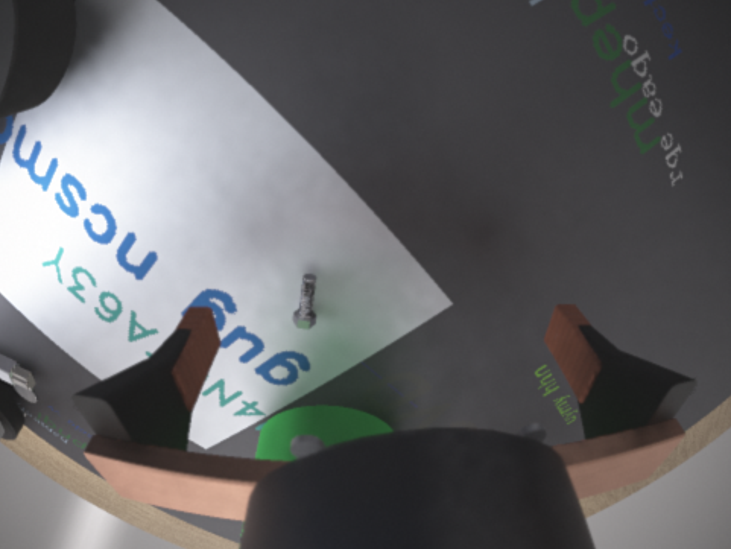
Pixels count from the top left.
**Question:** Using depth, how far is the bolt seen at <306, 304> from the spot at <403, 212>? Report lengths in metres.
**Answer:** around 0.048 m

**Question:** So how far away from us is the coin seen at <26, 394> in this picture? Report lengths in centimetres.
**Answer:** around 17.1 cm

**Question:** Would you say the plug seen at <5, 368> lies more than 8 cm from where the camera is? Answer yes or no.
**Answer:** yes

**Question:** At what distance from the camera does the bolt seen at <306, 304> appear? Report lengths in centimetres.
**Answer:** around 12.9 cm

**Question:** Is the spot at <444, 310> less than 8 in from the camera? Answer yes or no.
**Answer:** yes

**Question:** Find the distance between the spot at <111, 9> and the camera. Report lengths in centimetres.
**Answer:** around 7.5 cm

